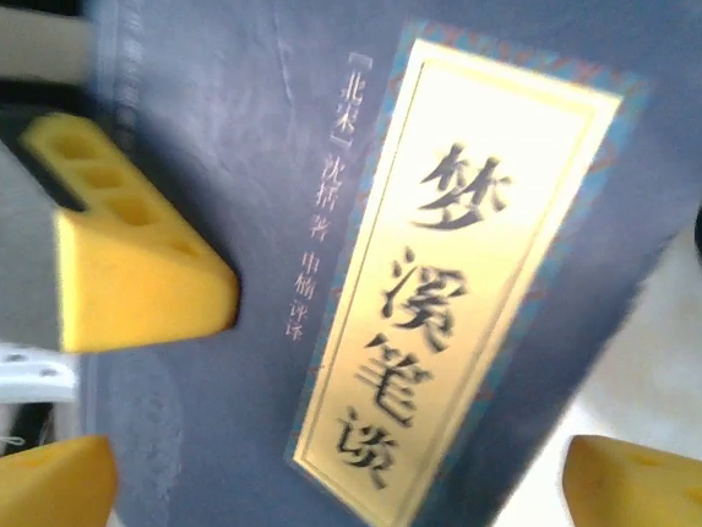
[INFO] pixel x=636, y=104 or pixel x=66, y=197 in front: pixel x=636, y=104
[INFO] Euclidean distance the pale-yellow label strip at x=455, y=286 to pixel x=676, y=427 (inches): 8.8
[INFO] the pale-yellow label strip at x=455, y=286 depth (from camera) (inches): 3.3
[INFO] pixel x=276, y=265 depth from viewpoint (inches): 4.1
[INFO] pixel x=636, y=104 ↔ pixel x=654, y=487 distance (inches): 2.2
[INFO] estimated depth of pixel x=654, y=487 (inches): 2.8
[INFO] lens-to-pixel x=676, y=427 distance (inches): 9.4
